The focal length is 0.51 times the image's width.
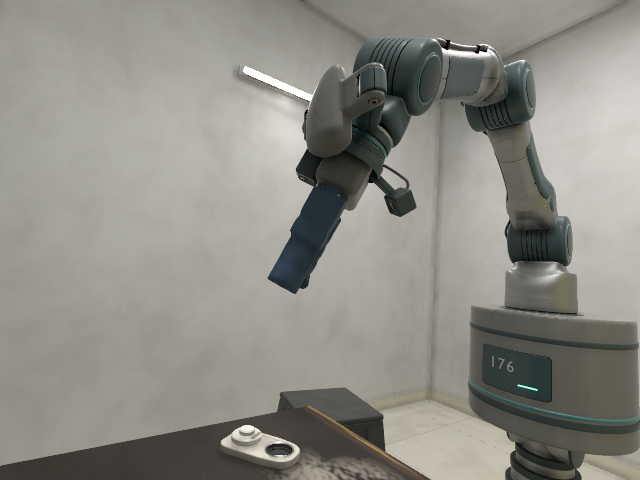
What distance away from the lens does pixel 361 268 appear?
2303 mm

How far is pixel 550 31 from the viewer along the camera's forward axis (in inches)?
86.77

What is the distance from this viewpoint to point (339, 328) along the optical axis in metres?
2.172

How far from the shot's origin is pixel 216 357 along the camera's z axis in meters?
1.709

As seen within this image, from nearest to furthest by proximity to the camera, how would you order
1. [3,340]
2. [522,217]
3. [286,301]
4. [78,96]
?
[522,217] < [3,340] < [78,96] < [286,301]

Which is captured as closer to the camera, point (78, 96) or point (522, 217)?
point (522, 217)

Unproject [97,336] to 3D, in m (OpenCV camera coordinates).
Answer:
(-0.942, 0.409, 1.424)

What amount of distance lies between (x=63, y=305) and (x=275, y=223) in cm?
103.5

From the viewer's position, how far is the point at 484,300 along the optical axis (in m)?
2.395

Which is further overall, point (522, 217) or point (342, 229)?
point (342, 229)

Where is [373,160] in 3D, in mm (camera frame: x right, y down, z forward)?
(53, -78, 331)

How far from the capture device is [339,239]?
2203 mm

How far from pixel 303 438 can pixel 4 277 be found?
151.8 cm

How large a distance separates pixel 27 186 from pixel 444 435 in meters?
2.456

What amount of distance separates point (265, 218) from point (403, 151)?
1.315 m

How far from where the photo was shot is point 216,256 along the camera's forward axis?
173.1 centimetres

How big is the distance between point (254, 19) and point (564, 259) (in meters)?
1.965

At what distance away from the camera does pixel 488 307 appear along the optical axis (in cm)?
82.9

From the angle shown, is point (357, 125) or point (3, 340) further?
point (3, 340)

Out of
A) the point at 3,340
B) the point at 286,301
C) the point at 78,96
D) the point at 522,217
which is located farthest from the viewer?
the point at 286,301

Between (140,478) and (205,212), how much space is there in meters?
1.578

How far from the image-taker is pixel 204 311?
1684 millimetres

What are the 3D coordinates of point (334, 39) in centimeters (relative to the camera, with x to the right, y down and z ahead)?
(9.7, -134.2, 225.1)
